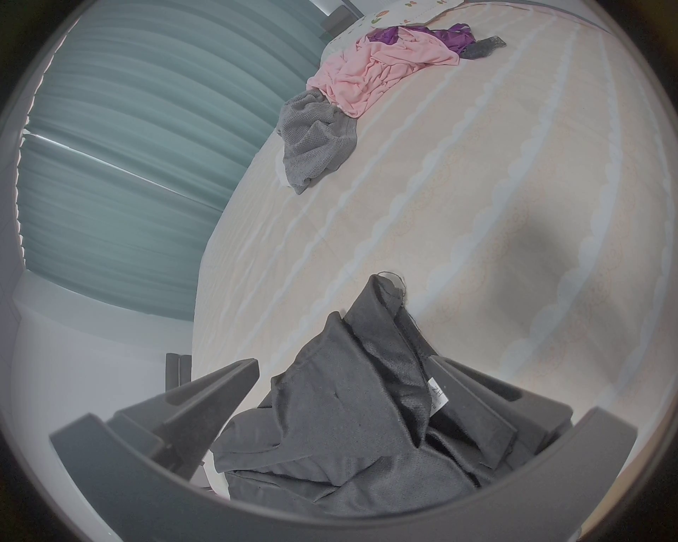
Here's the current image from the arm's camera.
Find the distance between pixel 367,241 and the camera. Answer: 18.4 centimetres
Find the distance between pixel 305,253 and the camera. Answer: 25.1 centimetres
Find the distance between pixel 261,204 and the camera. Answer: 46.1 centimetres
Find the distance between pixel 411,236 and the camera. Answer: 15.3 centimetres
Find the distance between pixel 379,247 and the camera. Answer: 17.3 centimetres
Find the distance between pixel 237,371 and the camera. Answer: 6.9 centimetres
